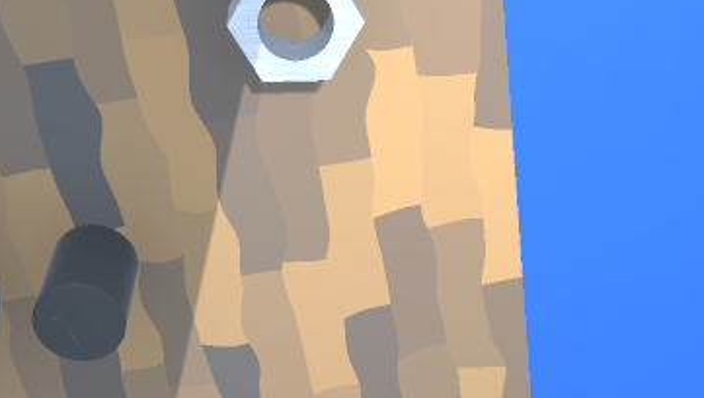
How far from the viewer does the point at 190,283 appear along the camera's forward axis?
34.1 cm

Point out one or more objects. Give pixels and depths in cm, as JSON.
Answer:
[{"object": "nut", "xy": [305, 51], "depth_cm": 29.8}, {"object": "cylinder", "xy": [86, 293], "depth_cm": 29.7}]

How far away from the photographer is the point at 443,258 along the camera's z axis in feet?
1.127

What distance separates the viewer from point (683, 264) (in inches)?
44.77

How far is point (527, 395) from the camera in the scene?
14.60 inches

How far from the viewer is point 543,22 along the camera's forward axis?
1.006 meters

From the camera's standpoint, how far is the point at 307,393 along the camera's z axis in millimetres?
364
